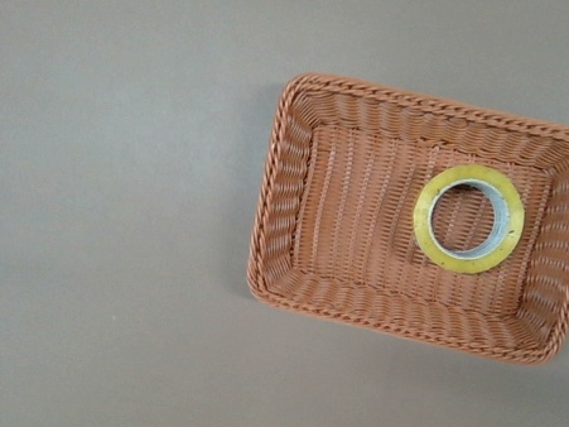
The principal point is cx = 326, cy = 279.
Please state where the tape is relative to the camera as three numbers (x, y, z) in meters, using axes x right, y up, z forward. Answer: (0.160, 0.020, 0.523)
